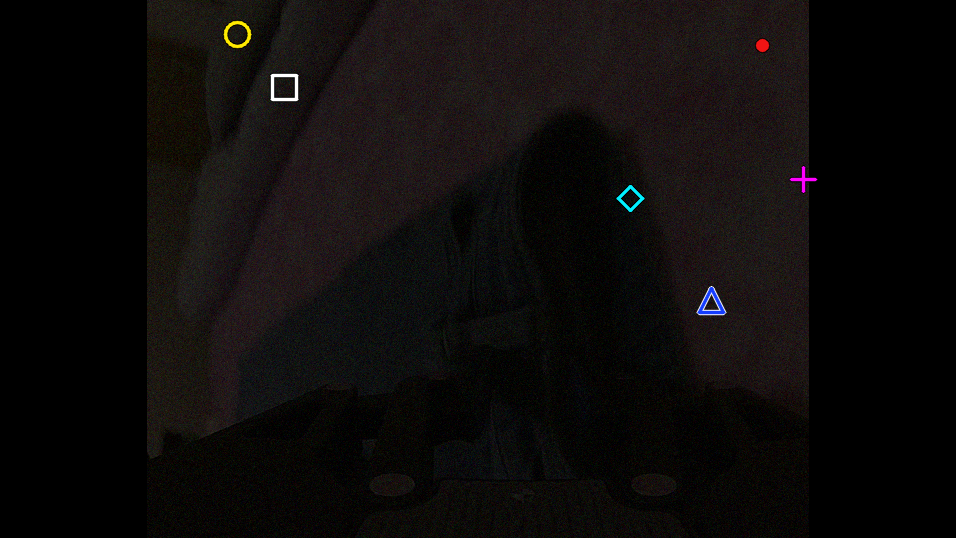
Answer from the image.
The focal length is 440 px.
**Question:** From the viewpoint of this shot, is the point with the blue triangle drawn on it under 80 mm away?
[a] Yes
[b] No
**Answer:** b

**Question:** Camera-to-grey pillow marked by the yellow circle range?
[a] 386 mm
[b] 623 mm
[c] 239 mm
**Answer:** b

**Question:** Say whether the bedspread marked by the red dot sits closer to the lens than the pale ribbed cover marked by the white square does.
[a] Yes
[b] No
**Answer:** a

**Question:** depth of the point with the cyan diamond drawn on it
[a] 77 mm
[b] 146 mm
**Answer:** b

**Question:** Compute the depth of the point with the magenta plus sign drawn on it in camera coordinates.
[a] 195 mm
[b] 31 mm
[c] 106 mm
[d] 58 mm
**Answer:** c

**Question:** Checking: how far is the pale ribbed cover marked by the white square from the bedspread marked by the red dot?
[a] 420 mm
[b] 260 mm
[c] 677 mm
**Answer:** c

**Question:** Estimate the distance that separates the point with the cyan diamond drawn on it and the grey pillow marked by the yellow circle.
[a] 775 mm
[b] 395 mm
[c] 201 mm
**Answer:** a

